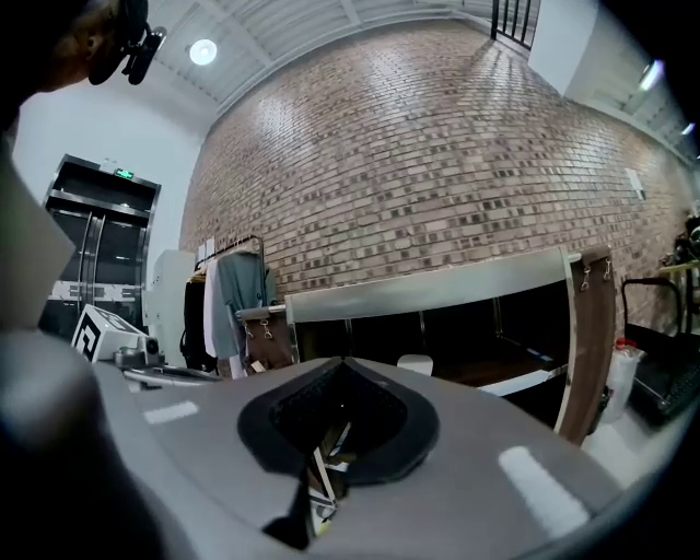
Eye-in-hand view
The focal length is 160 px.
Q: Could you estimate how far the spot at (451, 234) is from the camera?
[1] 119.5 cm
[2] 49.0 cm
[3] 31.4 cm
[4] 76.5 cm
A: 4
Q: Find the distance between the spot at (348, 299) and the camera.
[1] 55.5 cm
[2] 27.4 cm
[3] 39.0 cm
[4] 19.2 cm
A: 3
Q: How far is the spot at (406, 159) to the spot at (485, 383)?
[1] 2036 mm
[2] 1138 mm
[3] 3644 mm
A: 2
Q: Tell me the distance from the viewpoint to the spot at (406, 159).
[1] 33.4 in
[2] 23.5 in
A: 1
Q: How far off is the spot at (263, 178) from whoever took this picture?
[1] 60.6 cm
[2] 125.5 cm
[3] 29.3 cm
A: 2
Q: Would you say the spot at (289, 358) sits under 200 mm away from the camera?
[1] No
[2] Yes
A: 1
